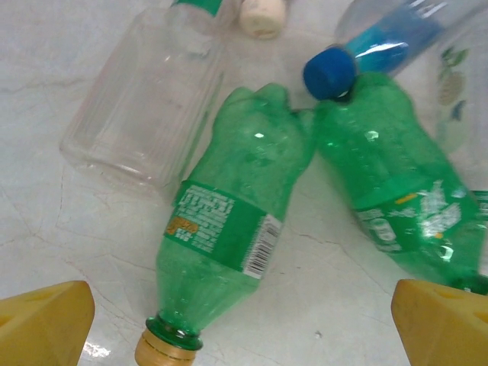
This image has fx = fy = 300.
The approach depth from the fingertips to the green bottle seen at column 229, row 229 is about 0.048 meters.
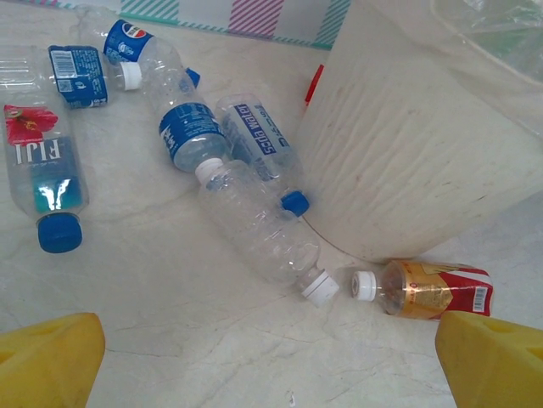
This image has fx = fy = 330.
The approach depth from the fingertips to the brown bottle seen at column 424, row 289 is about 0.186 meters.
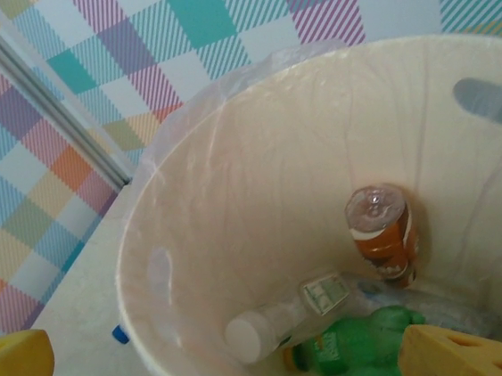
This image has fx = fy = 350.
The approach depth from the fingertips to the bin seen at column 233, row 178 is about 0.244 meters.
